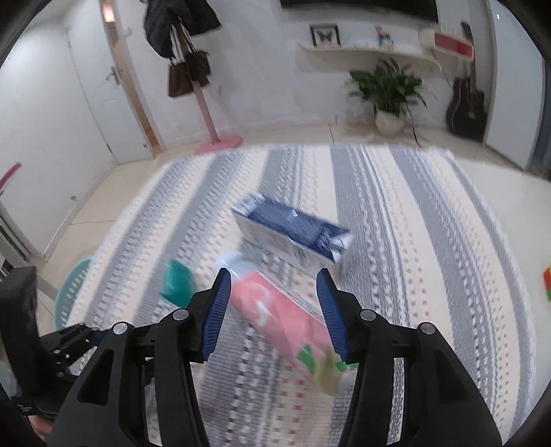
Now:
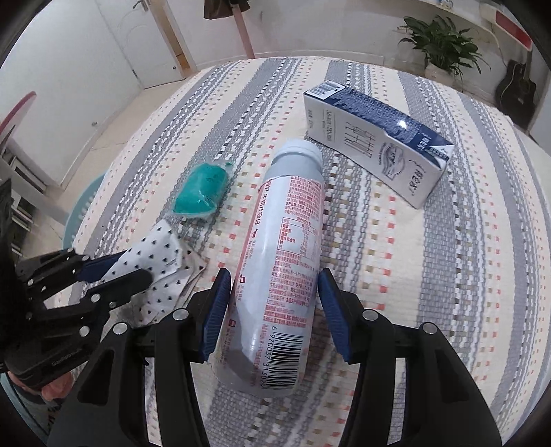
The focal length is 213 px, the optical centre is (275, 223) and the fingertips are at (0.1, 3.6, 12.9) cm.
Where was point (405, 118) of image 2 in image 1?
[311, 220]
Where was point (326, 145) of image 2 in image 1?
[256, 245]
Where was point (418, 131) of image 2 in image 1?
[320, 231]
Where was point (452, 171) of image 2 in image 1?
[372, 241]
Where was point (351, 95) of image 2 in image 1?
[269, 206]
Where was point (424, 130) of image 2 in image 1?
[326, 228]
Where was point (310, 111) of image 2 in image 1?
[239, 224]
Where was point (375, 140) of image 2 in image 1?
[287, 244]
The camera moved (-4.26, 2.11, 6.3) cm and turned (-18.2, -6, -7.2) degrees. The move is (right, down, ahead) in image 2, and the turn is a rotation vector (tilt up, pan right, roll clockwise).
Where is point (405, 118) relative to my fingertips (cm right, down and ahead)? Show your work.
In image 1: (311, 220)
Lens distortion: too large to triangulate
Depth by eye ~ 13.1 cm
Right of the camera ~ 10.4 cm
Down from the camera ~ -8.4 cm
Offset = (right, down, depth) - fingertips = (10.4, -8.4, 13.1) - (0.1, 3.6, 12.9) = (10.3, -12.0, 0.2) cm
Between the fingers? no
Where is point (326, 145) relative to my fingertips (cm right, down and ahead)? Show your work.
In image 1: (256, 245)
Lens distortion: too large to triangulate
Depth by eye ~ 19.9 cm
Right of the camera ~ 5.1 cm
Down from the camera ~ -7.8 cm
Offset = (right, down, depth) - fingertips = (5.1, -7.8, 19.9) - (0.1, 3.6, 12.9) = (5.0, -11.4, 7.0) cm
Between the fingers? no
